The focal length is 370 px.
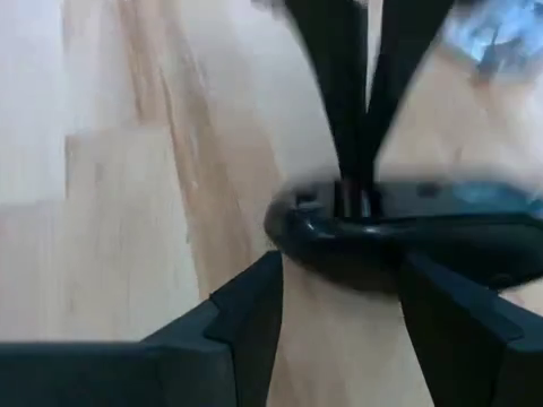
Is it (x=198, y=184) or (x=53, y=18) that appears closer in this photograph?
(x=198, y=184)

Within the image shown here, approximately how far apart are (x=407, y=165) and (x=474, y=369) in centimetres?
13.2

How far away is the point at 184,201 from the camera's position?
159 millimetres

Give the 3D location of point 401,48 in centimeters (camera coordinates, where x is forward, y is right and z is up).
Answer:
(11.2, 4.1, 4.9)

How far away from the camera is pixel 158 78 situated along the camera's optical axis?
190mm

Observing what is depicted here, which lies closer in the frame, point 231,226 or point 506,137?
point 231,226

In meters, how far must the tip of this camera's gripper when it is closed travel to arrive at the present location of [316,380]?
0.05

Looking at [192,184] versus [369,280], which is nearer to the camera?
[369,280]

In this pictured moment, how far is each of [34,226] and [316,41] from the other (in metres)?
0.12

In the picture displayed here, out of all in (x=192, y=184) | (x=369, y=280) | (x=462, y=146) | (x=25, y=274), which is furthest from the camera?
(x=462, y=146)

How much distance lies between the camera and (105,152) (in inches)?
6.53

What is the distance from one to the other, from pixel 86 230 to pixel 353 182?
0.339 feet

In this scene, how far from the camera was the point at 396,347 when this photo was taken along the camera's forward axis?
13.8 cm

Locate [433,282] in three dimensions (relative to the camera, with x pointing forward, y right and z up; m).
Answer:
(0.080, 0.037, -0.018)

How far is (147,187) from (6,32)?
0.11 meters

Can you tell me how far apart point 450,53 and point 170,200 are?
200mm

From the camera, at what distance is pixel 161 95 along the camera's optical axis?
0.605 feet

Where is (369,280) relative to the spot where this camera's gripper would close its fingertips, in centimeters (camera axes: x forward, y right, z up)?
(0.6, 0.9, -0.4)

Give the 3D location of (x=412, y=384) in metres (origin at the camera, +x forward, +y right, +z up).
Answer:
(0.133, 0.053, -0.069)

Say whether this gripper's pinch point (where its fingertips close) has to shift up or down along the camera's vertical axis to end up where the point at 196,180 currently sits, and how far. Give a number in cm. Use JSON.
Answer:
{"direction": "up", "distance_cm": 3.0}

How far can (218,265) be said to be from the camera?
5.78 inches

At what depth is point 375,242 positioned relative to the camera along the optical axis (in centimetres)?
10.6

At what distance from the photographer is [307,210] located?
0.383 ft

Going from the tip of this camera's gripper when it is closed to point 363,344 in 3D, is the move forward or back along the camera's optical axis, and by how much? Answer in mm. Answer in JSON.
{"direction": "forward", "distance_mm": 30}

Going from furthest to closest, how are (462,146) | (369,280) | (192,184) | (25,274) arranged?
1. (462,146)
2. (192,184)
3. (25,274)
4. (369,280)

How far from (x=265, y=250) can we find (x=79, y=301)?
0.225 ft

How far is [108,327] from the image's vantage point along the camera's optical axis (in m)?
0.13
